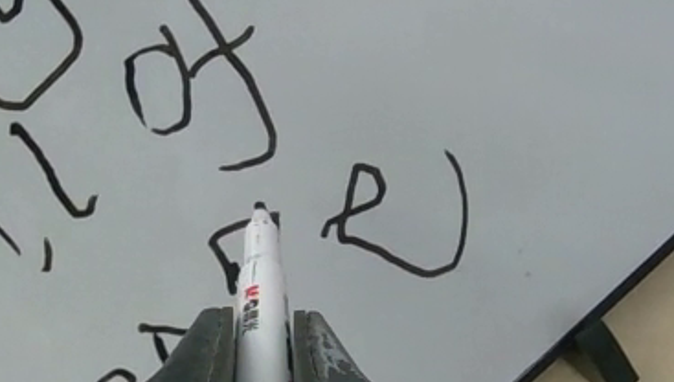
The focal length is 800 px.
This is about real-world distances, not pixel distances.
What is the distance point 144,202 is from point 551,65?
0.147 meters

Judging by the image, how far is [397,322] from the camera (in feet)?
0.972

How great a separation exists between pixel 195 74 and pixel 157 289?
0.077 m

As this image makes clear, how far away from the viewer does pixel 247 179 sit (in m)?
0.278

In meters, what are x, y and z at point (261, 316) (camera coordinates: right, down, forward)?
(-0.013, 0.022, 0.138)

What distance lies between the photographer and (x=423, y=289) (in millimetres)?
296

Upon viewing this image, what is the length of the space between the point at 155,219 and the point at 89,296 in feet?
0.119

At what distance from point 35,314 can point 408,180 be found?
140mm

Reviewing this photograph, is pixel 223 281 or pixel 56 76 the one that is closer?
pixel 56 76

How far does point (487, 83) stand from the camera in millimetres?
275

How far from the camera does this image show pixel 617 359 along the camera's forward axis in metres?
0.326

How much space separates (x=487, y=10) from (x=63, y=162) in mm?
151

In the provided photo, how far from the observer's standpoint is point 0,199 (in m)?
0.263

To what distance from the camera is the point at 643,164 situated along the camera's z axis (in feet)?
0.971

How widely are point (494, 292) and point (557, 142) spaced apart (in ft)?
0.197

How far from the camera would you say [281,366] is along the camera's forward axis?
12.7 centimetres

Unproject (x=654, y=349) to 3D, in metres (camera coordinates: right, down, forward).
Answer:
(0.132, 0.067, 0.345)

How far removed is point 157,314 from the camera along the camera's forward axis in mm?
281

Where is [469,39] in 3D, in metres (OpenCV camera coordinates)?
(0.043, -0.050, 0.270)
